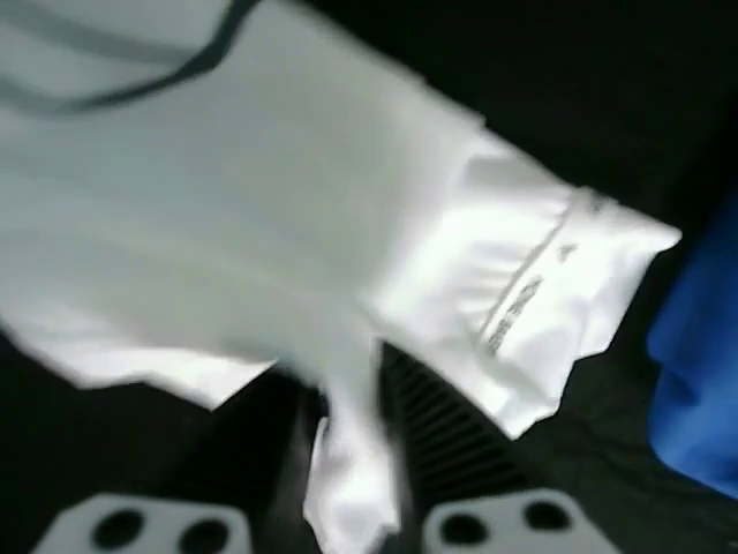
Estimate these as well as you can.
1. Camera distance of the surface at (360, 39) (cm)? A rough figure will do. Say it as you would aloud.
fourteen centimetres
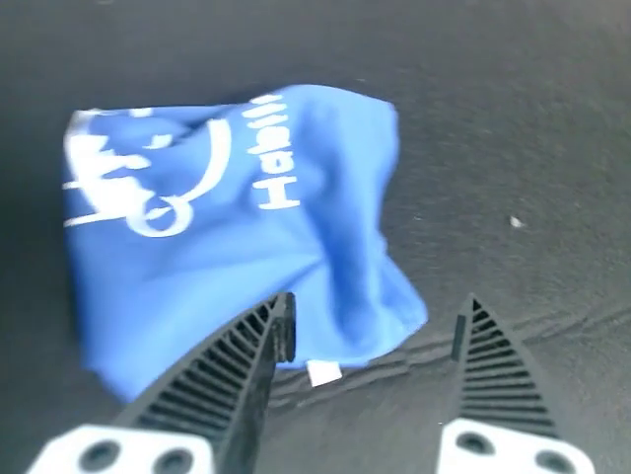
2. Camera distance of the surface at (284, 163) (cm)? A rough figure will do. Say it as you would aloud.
twenty-five centimetres
